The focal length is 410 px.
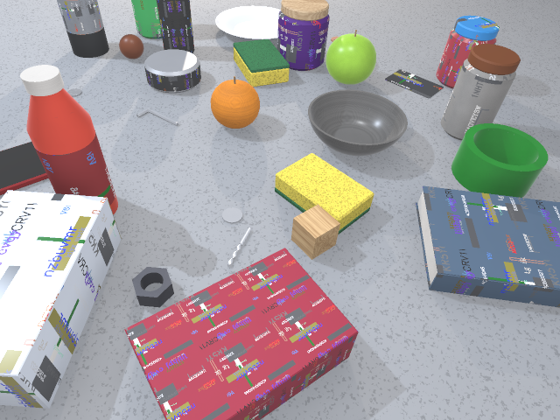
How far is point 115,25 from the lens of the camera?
80.4 centimetres

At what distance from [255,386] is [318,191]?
0.231 meters

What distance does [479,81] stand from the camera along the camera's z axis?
525 millimetres

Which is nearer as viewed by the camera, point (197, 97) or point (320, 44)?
point (197, 97)

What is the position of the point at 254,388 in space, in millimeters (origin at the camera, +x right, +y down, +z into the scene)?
(-18, 124, 286)

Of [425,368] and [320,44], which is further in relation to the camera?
[320,44]

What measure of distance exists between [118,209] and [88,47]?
387 mm

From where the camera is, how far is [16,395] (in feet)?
0.973

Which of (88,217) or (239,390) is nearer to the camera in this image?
(239,390)

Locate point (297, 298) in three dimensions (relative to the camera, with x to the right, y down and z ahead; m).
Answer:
(0.015, 0.073, 0.338)

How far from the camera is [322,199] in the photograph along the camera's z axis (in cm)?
44.9

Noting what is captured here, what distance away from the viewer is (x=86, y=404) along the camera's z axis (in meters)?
0.317

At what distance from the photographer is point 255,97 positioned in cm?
55.3

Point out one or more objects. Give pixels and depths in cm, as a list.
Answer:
- cube (315,231): 40.8 cm
- nut (150,279): 39.0 cm
- sponge (324,190): 45.9 cm
- can (172,71): 61.8 cm

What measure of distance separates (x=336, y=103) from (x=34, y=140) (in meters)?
0.387

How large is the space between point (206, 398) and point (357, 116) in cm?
44.4

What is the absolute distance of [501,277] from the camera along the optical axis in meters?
0.387

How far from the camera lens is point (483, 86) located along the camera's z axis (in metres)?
0.525
